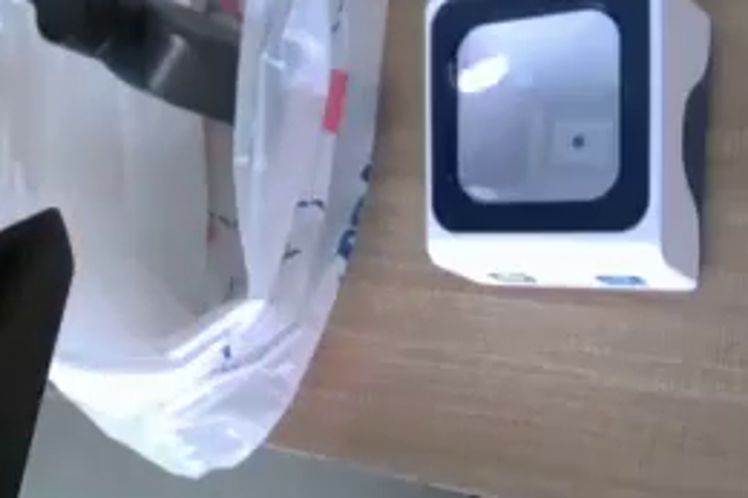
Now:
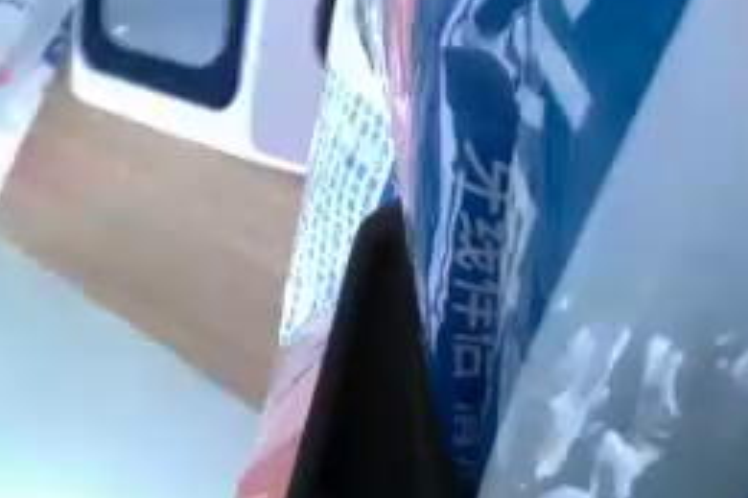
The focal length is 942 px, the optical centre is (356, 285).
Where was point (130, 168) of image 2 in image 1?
[450, 312]
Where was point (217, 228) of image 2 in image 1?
[568, 339]
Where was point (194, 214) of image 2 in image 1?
[537, 333]
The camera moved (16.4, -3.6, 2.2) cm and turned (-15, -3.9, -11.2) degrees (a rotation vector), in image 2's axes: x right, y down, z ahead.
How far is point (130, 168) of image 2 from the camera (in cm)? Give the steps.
Same point in image 1: (450, 312)
Lens distortion: small
With the camera's turn undone = (450, 312) rotated by (15, 3.9, 11.2) degrees = (536, 87)
Disparity in x = 536 - 130 = 406 px
Pixels from centre = 536 - 356 = 180 px
Depth = (focal length * move right - pixels from centre * move ahead) / disparity = (942 * 16.4 - 180 * 2.2) / 406 = (15448.8 - 396) / 406 = 15052.8 / 406 = 37.1 cm
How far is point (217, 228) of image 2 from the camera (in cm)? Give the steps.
Same point in image 1: (568, 339)
Lens distortion: small
With the camera's turn undone = (568, 339) rotated by (15, 3.9, 11.2) degrees = (649, 138)
Disparity in x = 649 - 217 = 432 px
Pixels from centre = 649 - 356 = 293 px
Depth = (focal length * move right - pixels from centre * move ahead) / disparity = (942 * 16.4 - 293 * 2.2) / 432 = (15448.8 - 644.6) / 432 = 14804.2 / 432 = 34.3 cm
